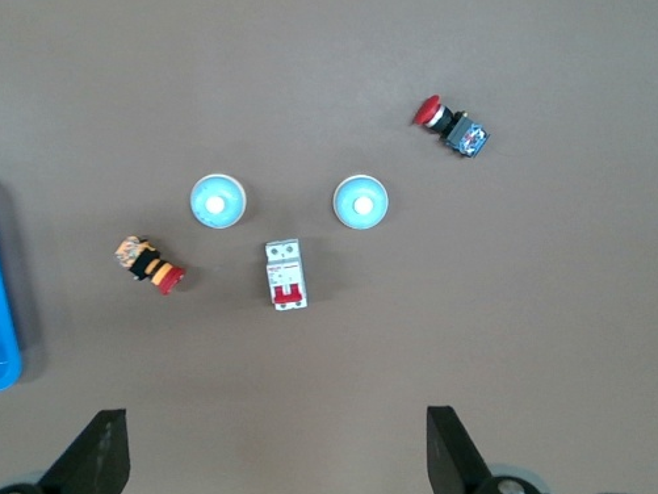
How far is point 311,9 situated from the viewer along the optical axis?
0.559 metres

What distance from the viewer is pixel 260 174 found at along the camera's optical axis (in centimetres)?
59.8

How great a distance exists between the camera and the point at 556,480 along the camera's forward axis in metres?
0.695

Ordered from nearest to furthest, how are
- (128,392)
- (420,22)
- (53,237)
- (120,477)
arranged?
(120,477) < (420,22) < (53,237) < (128,392)

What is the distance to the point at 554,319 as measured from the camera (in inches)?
25.43

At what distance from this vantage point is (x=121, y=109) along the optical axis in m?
0.576

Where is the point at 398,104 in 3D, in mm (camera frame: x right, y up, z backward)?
(80, 165, -585)

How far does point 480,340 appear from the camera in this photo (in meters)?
0.649

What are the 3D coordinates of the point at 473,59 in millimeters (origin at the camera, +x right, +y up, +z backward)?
(164, 213, -577)

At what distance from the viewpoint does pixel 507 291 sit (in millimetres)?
636

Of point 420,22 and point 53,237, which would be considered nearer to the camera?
point 420,22

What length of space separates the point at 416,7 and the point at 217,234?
0.348 m

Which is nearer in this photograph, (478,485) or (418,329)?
(478,485)

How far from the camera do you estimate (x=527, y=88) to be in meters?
0.585

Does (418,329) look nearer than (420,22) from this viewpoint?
No

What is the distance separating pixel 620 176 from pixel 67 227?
2.185ft

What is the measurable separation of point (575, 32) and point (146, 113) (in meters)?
0.499

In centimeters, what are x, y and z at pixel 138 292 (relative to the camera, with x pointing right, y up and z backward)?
(-23.6, -5.6, -62.2)

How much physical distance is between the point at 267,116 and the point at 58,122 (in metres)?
0.245

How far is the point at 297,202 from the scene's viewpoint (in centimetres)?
60.7

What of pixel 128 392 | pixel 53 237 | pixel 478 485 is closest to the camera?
pixel 478 485

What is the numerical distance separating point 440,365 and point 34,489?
23.39 inches

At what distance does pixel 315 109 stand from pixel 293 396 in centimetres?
35.9
